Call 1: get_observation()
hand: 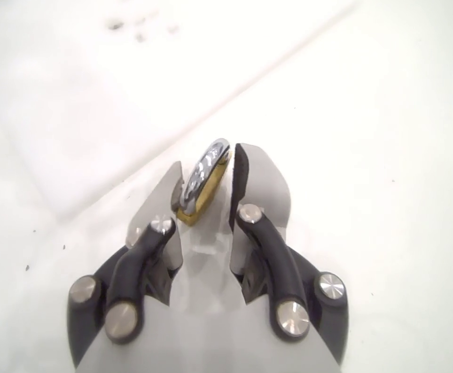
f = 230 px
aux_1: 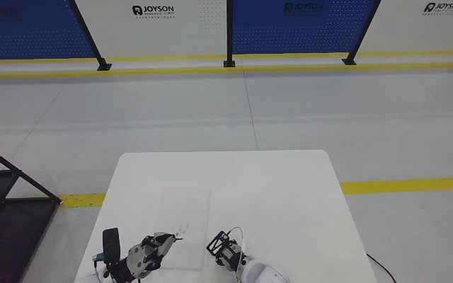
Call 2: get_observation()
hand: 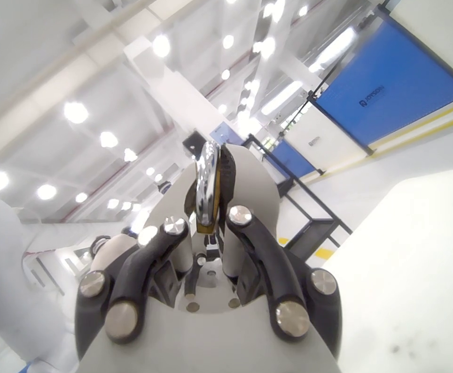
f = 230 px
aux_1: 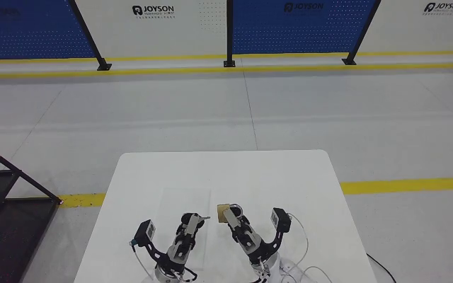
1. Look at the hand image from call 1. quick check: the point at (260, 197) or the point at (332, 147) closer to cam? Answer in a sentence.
Looking at the point at (260, 197) and the point at (332, 147), the camera sits closer to the point at (260, 197).
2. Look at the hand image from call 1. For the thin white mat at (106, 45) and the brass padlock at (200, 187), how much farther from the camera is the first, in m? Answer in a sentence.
The range offset of the thin white mat at (106, 45) beyond the brass padlock at (200, 187) is 0.060 m.
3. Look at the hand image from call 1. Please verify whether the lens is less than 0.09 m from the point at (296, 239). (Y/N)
N
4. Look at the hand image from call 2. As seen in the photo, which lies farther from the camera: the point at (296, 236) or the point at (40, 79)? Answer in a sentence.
Comparing the point at (296, 236) with the point at (40, 79), the object at greater depth is the point at (40, 79).
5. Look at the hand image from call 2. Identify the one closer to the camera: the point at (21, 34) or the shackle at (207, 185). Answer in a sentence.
From the camera's viewpoint, the closer of the point at (21, 34) and the shackle at (207, 185) is the shackle at (207, 185).
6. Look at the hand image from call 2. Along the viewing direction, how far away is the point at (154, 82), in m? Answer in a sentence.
The distance from the camera to the point at (154, 82) is 3.317 m.
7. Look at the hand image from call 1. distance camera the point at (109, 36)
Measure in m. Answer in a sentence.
The point at (109, 36) appears at a camera distance of 0.164 m.
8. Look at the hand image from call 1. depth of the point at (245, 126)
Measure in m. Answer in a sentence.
The point at (245, 126) appears at a camera distance of 0.158 m.
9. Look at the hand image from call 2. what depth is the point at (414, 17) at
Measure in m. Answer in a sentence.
Looking through the camera, the point at (414, 17) is about 1.606 m away.
